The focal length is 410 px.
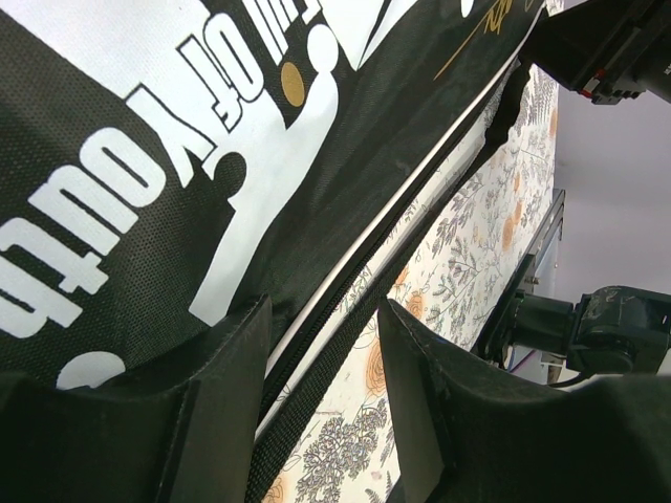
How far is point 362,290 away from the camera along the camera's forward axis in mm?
214

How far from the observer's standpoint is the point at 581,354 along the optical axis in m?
0.415

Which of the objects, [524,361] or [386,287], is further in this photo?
[524,361]

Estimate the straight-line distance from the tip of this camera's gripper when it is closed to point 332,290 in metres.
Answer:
0.039

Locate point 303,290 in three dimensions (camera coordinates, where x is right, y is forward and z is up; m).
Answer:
(-0.010, 0.170, -0.015)

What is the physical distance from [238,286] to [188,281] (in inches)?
0.89

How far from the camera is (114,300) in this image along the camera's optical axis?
101mm

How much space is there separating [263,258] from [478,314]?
307 millimetres

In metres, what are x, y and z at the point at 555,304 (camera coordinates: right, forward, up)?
(0.256, 0.459, -0.055)

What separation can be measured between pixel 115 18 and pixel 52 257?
5.1cm

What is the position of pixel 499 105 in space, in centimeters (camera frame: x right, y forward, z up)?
(13.8, 32.6, 12.0)

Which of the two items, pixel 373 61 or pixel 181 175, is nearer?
pixel 181 175

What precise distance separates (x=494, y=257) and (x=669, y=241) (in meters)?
0.403

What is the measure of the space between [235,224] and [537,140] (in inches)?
18.60

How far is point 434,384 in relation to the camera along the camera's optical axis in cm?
7.7

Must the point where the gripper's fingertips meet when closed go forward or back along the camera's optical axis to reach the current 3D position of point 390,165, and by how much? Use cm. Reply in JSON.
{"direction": "forward", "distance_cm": 5.1}

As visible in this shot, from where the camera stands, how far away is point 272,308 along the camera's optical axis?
157mm

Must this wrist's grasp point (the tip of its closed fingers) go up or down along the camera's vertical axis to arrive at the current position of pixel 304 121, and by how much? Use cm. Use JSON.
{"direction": "up", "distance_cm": 6.2}

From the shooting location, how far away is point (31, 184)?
0.261 ft

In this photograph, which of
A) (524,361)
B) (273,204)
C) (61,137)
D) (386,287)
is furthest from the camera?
(524,361)

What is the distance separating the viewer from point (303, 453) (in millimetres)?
195

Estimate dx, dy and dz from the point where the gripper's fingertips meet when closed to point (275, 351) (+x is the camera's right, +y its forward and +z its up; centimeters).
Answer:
(-2.0, 1.6, -2.1)

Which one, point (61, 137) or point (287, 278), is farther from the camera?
point (287, 278)

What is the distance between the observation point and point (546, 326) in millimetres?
448

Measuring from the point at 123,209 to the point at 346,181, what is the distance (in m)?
0.098

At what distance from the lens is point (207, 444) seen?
76 mm

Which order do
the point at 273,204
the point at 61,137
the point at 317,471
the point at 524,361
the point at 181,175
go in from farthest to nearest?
the point at 524,361, the point at 317,471, the point at 273,204, the point at 181,175, the point at 61,137
